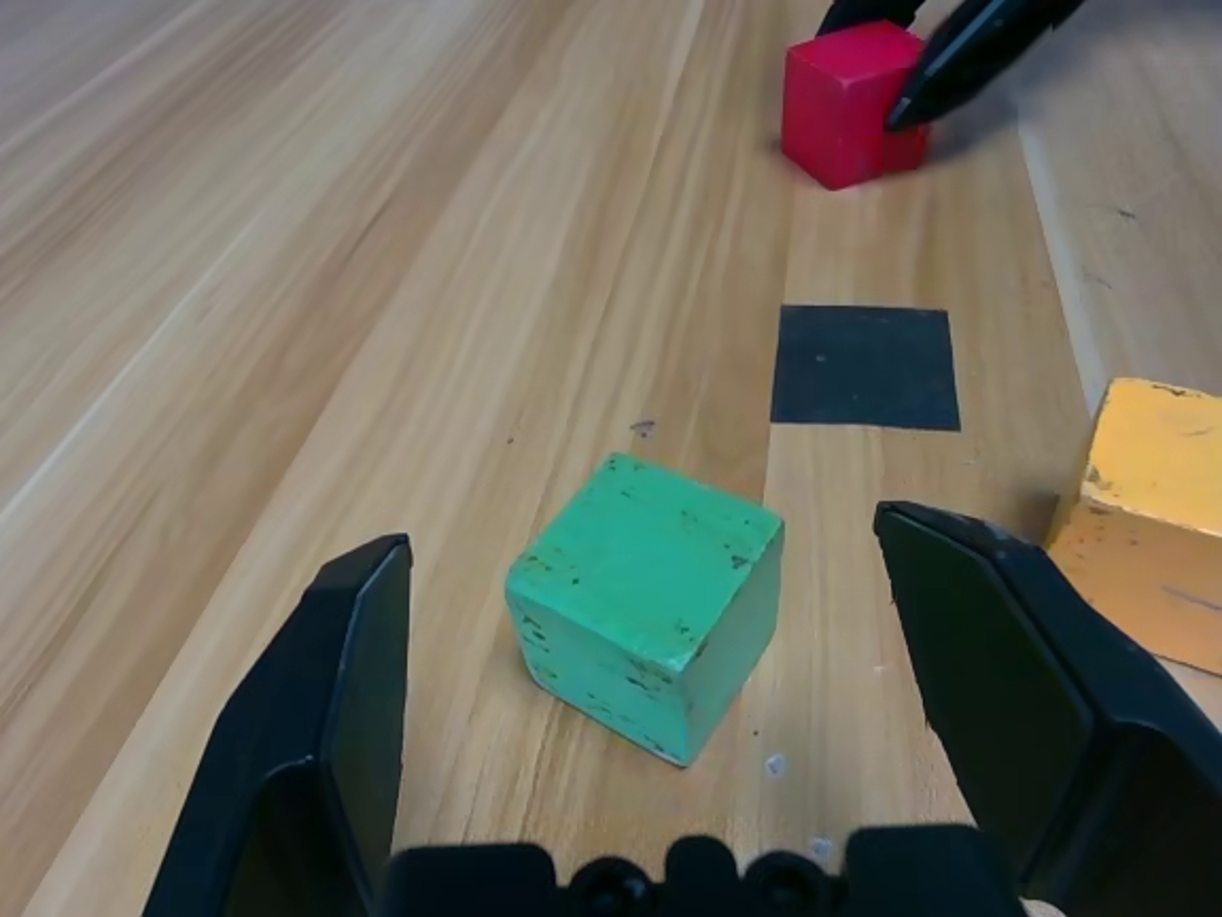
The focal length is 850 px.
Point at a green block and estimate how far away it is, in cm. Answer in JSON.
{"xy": [643, 595], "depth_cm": 16.2}
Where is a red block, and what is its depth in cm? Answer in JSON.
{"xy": [843, 75], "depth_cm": 28.5}
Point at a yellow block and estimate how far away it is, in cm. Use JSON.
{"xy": [1133, 540], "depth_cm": 16.3}
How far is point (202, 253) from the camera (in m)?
0.346
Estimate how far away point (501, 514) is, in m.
0.232
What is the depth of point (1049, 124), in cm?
32.0
